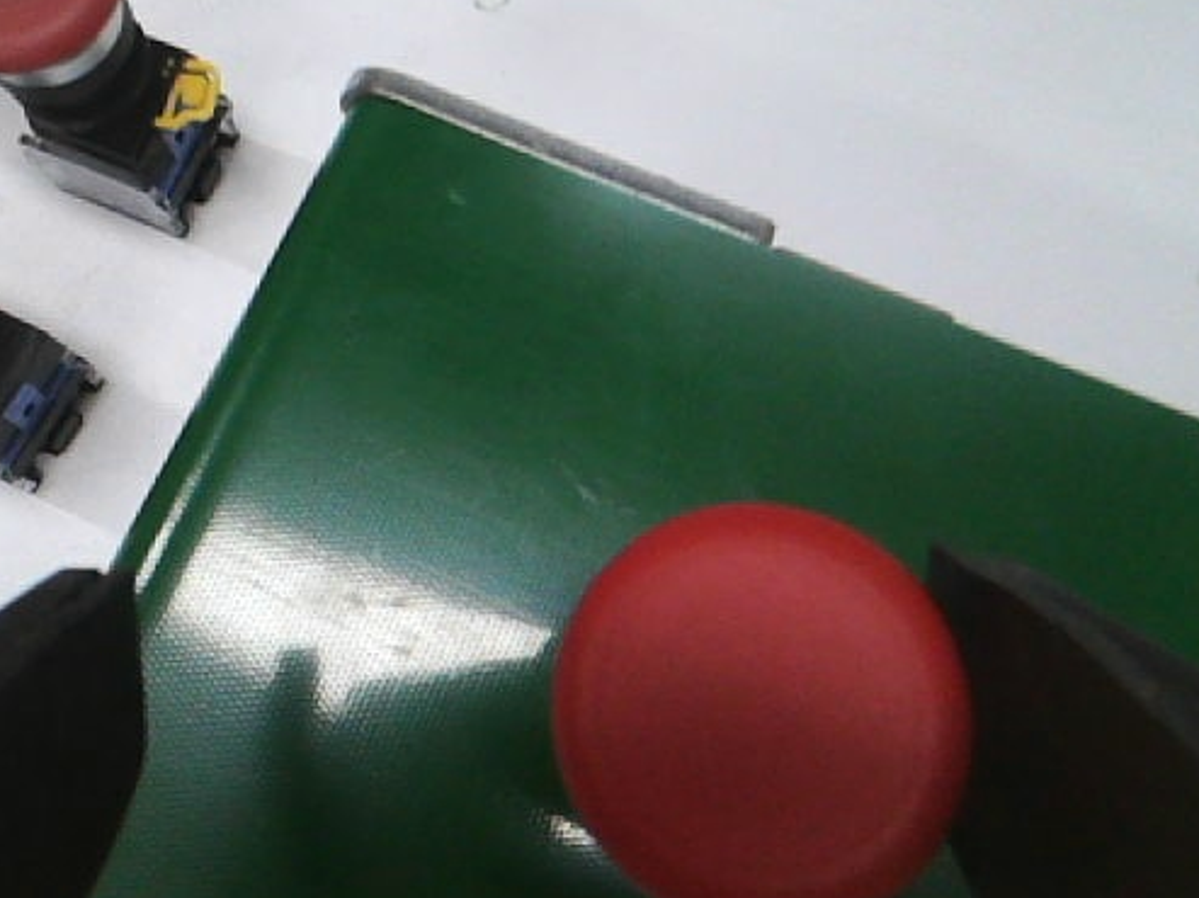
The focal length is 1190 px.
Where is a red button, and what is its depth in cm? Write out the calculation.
Location: (763, 712)
Edges: (554, 718), (969, 718)
Apparent size = 969 - 554 = 415 px
Physical size: about 3.5 cm
Depth = focal length * physical size / apparent size = 1190 * 3.5 / 415 = 10.0 cm
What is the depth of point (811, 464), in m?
0.19
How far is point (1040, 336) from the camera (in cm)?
27.2
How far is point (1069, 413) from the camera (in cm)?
19.4
